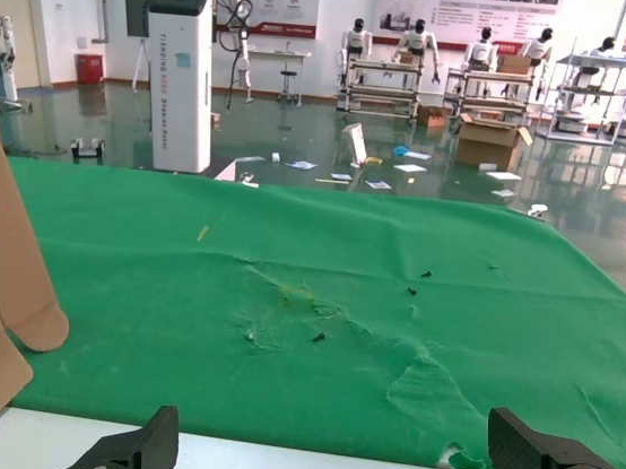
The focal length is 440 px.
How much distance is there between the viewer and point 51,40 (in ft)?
18.588

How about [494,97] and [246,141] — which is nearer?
[246,141]

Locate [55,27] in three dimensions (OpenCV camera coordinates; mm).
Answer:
(-3400, -2736, 5667)

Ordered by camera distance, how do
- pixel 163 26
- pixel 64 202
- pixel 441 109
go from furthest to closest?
pixel 441 109 → pixel 163 26 → pixel 64 202

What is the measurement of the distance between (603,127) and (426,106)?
2.162 m

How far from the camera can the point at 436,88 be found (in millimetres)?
6271

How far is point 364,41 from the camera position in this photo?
251.29 inches

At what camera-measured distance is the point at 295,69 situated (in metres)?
6.702

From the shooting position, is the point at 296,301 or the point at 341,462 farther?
the point at 296,301

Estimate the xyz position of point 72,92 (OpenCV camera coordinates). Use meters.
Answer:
(-3.415, -2.025, 6.124)

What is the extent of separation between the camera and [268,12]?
21.398 ft

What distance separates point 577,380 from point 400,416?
0.179 meters

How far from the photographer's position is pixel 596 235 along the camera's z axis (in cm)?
290.0

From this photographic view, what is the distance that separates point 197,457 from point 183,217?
430 mm

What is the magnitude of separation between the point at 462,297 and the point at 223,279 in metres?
0.273

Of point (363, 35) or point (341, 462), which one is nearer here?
point (341, 462)

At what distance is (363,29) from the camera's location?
6.351 meters

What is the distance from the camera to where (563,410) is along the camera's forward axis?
1.173 ft

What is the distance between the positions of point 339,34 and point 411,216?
6422 millimetres

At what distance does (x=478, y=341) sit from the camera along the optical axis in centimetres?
43.6

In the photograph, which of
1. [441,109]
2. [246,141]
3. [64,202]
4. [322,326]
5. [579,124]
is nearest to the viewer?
[322,326]

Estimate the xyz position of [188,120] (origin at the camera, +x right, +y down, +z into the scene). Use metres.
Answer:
(-0.687, -0.627, 2.404)

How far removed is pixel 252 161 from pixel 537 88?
4.081 m
